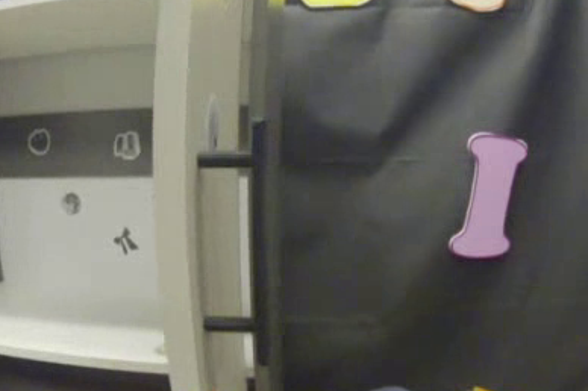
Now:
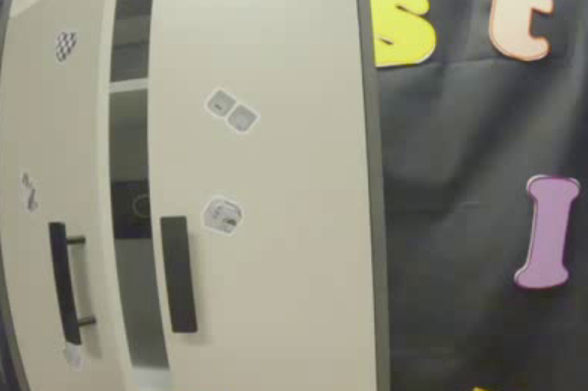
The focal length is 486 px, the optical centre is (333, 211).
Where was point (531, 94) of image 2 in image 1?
[481, 47]
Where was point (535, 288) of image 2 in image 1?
[471, 257]
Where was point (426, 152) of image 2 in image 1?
[358, 99]
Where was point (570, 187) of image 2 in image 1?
[517, 149]
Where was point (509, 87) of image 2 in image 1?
[458, 38]
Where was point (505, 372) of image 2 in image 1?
[433, 348]
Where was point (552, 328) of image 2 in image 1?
[488, 302]
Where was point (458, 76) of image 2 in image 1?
[401, 22]
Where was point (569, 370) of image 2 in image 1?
[504, 351]
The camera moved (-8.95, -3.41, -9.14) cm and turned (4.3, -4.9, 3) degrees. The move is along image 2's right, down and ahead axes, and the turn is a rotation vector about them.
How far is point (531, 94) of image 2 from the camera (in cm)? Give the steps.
In image 1: (481, 47)
Lens distortion: too large to triangulate
Estimated depth: about 107.8 cm
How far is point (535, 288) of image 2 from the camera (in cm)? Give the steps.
In image 1: (471, 257)
Lens distortion: too large to triangulate
Estimated depth: about 108.7 cm
